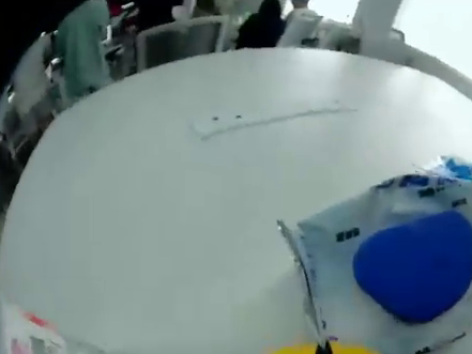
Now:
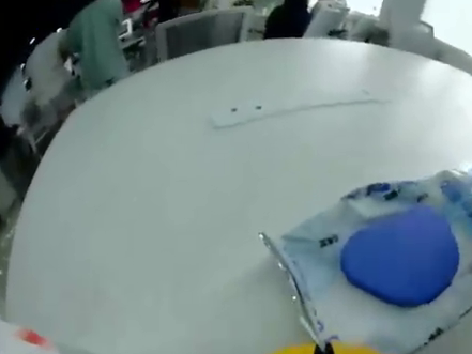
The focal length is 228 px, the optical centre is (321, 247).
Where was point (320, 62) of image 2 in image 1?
[296, 72]
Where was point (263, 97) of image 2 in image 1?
[242, 107]
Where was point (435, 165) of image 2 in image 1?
[407, 168]
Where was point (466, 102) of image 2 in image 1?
[437, 107]
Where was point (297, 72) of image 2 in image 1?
[274, 82]
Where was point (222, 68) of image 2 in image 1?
[201, 78]
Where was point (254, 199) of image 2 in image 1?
[240, 203]
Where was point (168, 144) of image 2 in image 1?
[153, 152]
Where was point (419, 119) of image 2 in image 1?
[391, 125]
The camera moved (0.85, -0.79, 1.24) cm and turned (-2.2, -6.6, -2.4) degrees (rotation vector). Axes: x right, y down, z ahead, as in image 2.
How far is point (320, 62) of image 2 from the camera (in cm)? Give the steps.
In image 1: (296, 72)
Lens distortion: too large to triangulate
Depth ≈ 40.0 cm
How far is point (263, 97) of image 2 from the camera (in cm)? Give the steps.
In image 1: (242, 107)
Lens distortion: too large to triangulate
Depth ≈ 26.9 cm
